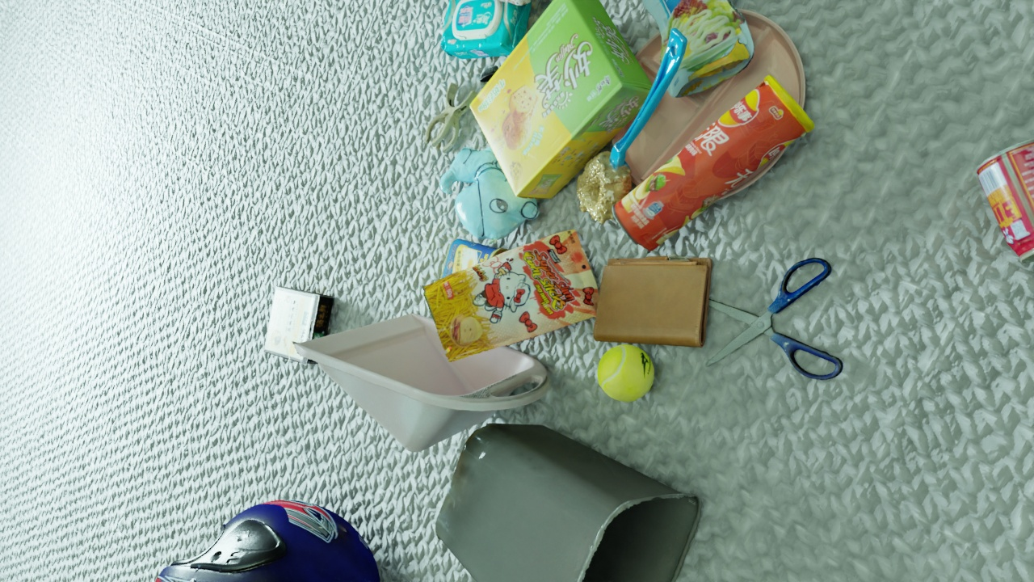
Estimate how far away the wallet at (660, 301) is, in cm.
86.1
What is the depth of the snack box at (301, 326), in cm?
119.9
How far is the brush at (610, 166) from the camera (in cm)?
84.1
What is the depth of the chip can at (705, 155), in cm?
79.4
